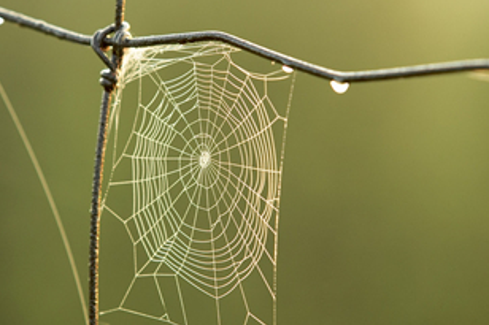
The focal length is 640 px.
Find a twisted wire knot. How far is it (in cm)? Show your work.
Pixel: (111, 45)
Edge pixels: (107, 89), (113, 24)
Apparent span = √((113 − 107)² + (89 − 24)²) = 65 px
Actual span ≈ 1.7 cm
Depth = focal length × actual span / apparent span = 640 × 1.7 / 65 = 16.7 cm
